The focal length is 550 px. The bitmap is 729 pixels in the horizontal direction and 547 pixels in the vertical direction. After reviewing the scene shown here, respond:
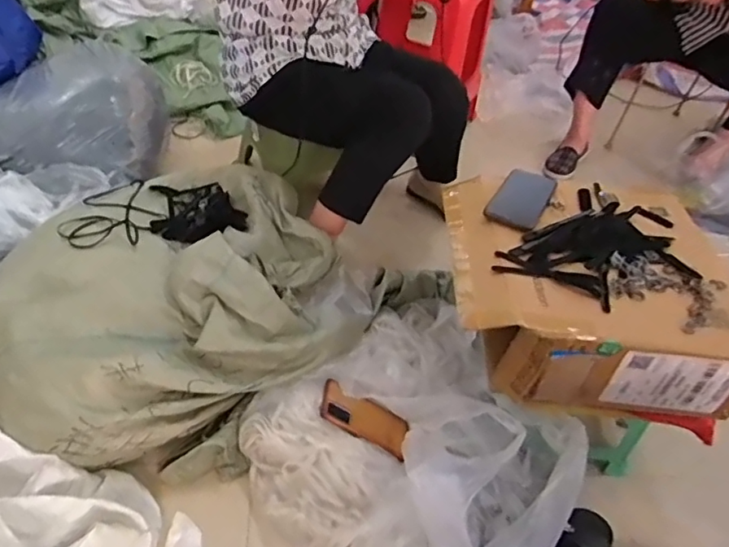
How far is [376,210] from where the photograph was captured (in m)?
1.31

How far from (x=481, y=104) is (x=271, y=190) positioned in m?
0.90

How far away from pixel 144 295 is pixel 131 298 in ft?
0.07

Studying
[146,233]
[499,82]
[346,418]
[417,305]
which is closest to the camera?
[346,418]

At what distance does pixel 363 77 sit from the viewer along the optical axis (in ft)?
3.37

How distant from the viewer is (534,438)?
85.6cm

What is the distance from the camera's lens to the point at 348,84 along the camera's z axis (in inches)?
40.49

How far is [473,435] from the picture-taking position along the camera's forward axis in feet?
2.84

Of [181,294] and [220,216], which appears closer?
[181,294]

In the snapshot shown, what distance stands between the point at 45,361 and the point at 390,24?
4.377 feet

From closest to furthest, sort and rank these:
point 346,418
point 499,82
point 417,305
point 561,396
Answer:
point 561,396, point 346,418, point 417,305, point 499,82

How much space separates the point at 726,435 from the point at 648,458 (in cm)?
20.1

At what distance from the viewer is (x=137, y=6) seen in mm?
1904

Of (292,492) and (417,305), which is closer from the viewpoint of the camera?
(292,492)

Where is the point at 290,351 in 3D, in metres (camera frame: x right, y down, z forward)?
(-0.115, 0.121, 0.844)

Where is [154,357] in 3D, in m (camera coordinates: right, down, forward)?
(-0.302, 0.121, 0.764)

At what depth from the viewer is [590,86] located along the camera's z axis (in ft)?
5.29

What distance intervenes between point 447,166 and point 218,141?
65.9 centimetres

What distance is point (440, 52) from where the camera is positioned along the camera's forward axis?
1.52 m

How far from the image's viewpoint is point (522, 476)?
2.780ft

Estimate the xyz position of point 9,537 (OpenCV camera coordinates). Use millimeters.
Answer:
(-449, 334, 655)

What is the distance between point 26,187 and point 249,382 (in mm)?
683
